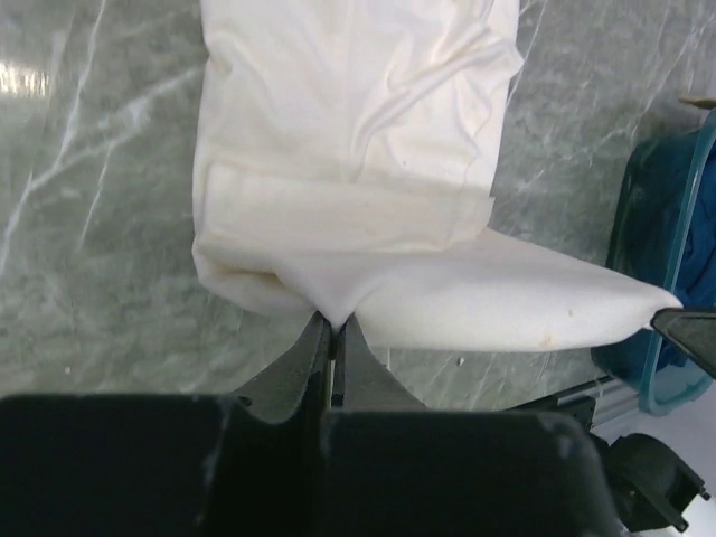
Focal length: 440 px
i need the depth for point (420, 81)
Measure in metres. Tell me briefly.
In this image, the depth of point (420, 81) is roughly 0.320 metres.
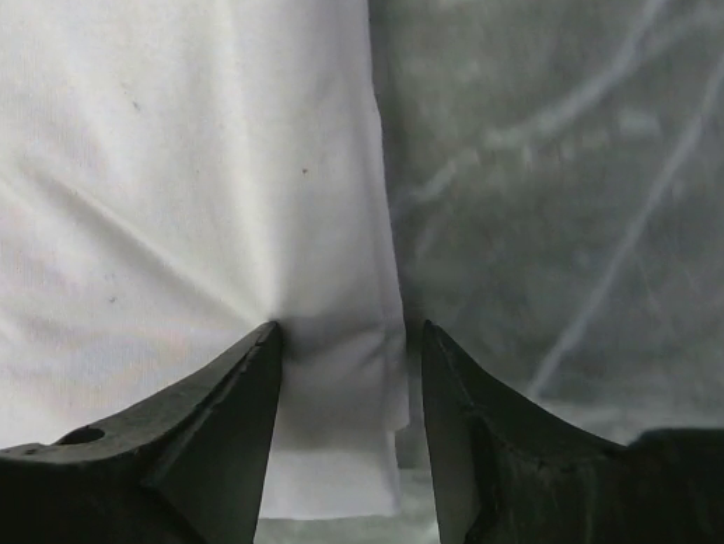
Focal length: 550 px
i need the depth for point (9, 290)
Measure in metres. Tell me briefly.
In this image, the depth of point (9, 290) is roughly 0.164 metres.
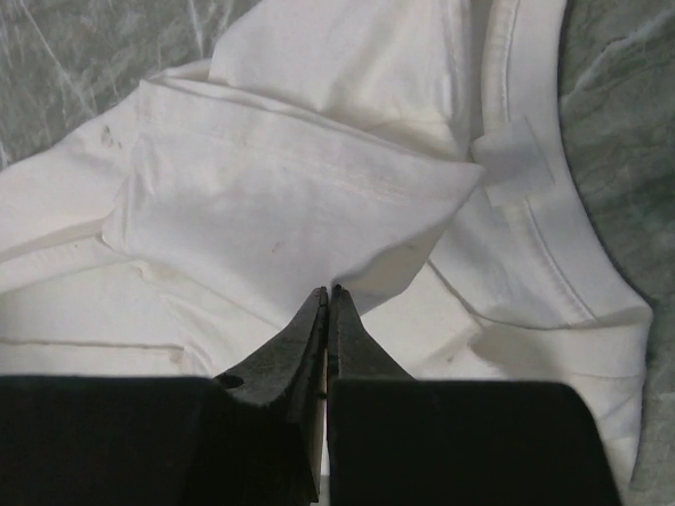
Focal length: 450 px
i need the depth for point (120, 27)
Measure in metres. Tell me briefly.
In this image, the depth of point (120, 27) is roughly 0.271 metres.
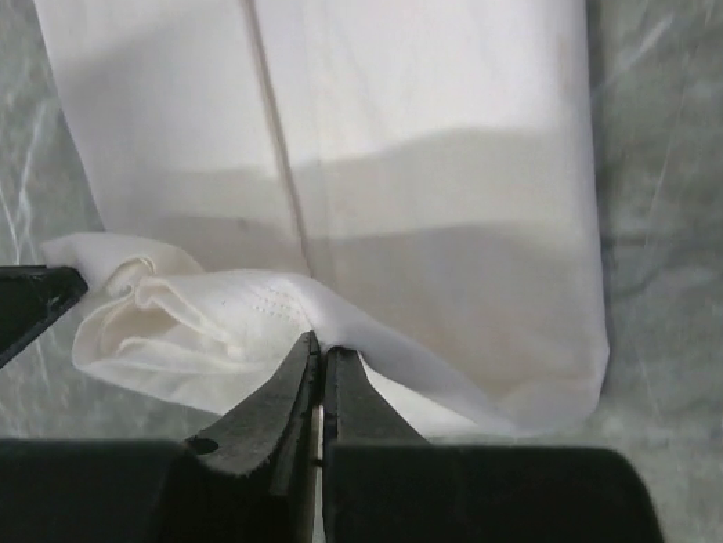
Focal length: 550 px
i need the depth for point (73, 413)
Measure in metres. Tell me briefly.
In this image, the depth of point (73, 413) is roughly 0.432 metres.
